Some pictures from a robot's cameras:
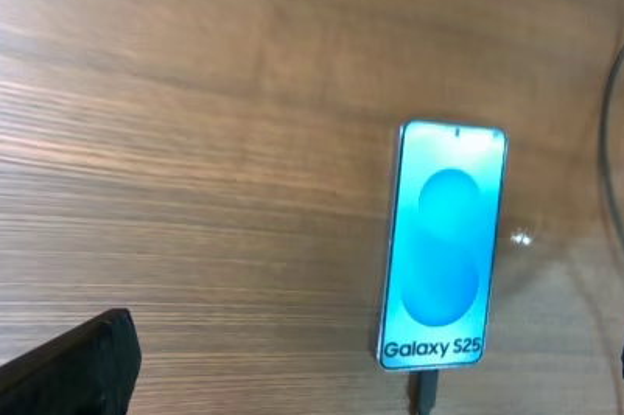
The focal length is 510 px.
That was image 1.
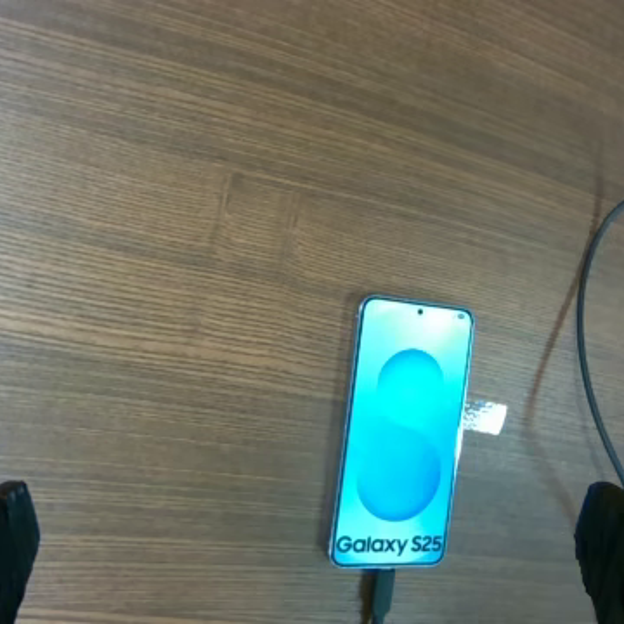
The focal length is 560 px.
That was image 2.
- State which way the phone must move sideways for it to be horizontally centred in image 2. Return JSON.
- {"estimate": "left"}
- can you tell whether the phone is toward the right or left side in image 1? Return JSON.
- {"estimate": "right"}
